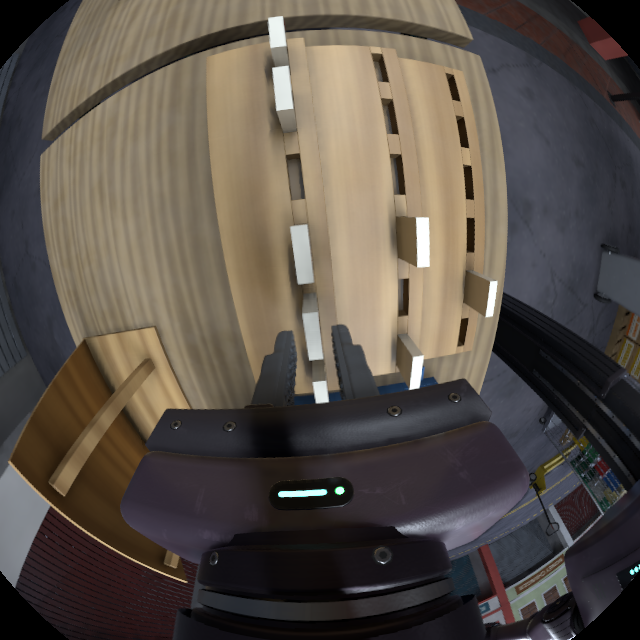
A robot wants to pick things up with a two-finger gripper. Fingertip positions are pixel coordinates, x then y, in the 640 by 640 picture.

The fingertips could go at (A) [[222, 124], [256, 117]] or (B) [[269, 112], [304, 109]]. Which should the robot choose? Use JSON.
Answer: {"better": "B", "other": "misses"}

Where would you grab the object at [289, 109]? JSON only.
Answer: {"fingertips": [[263, 110], [309, 104]]}

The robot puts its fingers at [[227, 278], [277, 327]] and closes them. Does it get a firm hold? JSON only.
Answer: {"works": false, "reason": "misses"}

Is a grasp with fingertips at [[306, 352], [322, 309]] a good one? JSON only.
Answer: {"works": false, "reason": "finger_hits_object"}

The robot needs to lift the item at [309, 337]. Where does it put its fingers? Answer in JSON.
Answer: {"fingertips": [[292, 322], [333, 317]]}

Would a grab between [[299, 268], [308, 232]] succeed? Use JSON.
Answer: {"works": false, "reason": "too_narrow"}

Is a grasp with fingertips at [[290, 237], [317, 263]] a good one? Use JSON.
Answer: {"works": false, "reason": "too_narrow"}

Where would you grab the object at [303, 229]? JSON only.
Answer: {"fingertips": [[281, 252], [326, 246]]}

